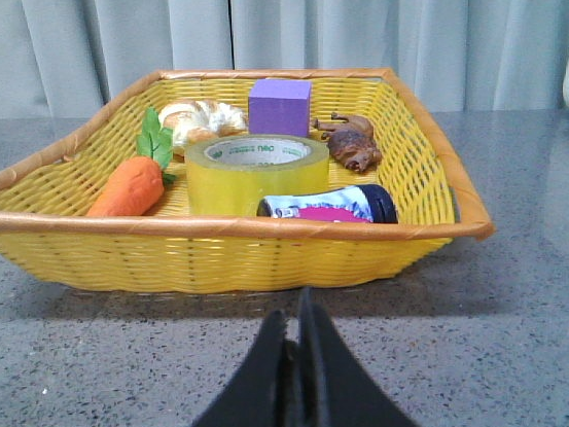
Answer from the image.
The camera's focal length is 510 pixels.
Euclidean distance the dark-capped bottle at 331,206 to the tape at 256,169	0.069 m
Euclidean distance the yellow basket at 219,250 to the spot at 86,411	0.094 m
Euclidean distance the carrot at 130,185 to the spot at 542,109	0.613 m
Euclidean distance the spot at 442,11 to the spot at 281,180	0.474 m
Euclidean distance the spot at 447,351 to the spot at 421,322	0.025 m
the tape at 256,169 camera distance	0.343 m
viewer distance to the spot at 86,411	0.228 m
the dark-capped bottle at 331,206 z distance from camera	0.299 m
